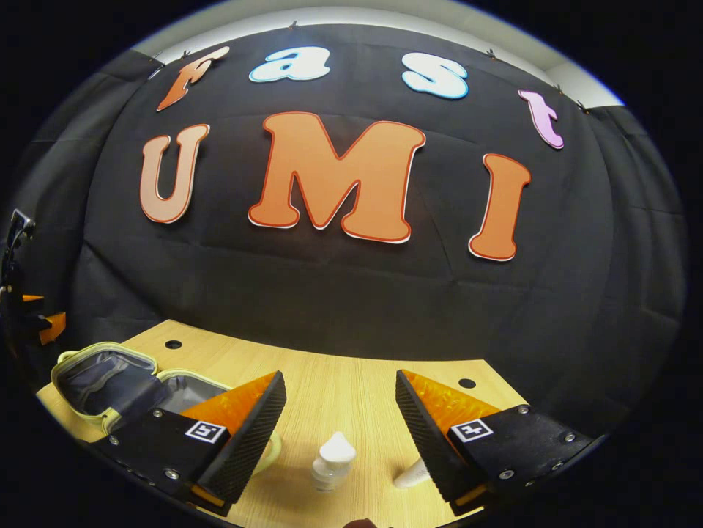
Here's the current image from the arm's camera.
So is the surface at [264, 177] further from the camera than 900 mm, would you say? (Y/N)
N
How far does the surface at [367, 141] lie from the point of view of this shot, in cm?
43.0 cm, roughly.
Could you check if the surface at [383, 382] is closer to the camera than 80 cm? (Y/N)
Y
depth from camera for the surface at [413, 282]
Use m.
0.522 m, roughly.
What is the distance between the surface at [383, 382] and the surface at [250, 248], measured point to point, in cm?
It's about 48.5 cm.
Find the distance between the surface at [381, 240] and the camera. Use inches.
Somewhere near 19.2 in.
